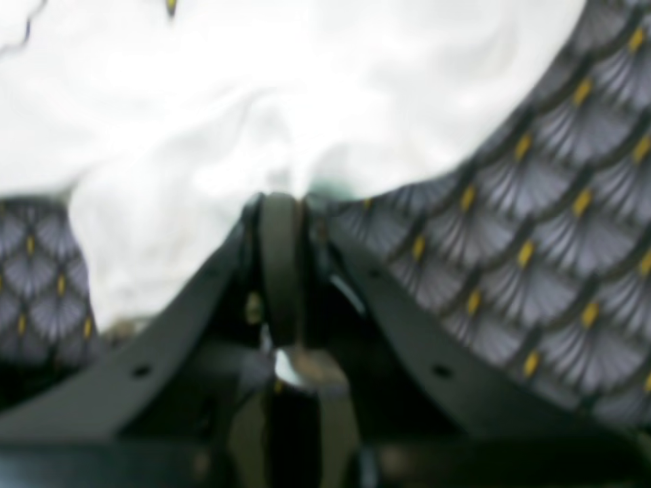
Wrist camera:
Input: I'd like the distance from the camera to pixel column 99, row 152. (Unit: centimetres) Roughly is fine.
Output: 18 centimetres, roughly.
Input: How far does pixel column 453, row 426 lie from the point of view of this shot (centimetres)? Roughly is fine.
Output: It's about 5 centimetres away.
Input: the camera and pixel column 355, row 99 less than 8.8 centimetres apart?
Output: Nope
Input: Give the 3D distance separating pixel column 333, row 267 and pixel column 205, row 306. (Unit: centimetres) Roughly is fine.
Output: Estimated: 3 centimetres.
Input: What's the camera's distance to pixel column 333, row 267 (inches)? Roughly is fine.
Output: Its depth is about 3 inches.
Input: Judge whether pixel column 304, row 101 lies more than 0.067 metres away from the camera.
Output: Yep
